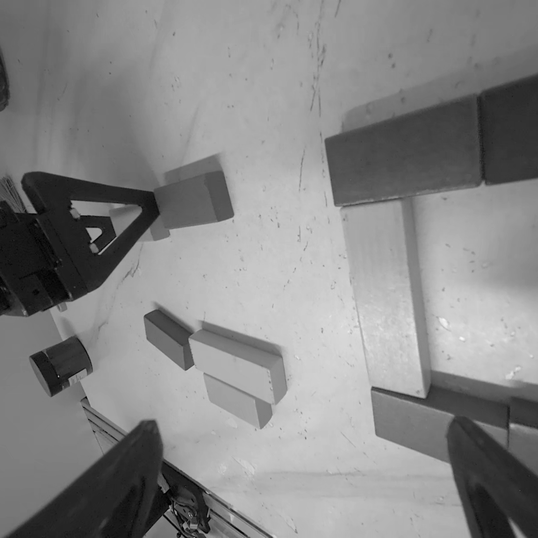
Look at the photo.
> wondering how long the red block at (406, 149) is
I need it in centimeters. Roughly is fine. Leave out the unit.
6
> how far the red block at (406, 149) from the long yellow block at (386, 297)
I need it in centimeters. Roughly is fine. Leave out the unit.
6
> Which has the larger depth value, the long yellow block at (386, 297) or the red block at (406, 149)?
long yellow block
